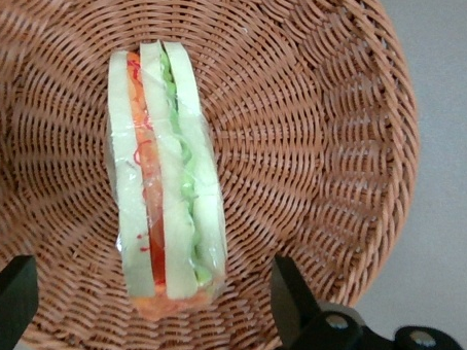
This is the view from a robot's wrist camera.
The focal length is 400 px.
How far is the sandwich @ (163, 198) in front of your fingers, counting only the gripper's forward direction in cm? Leave out the unit. 2.5
how far left right up down to get on the sandwich @ (163, 198)
(in cm) 0.1 to the right, 1.9 up
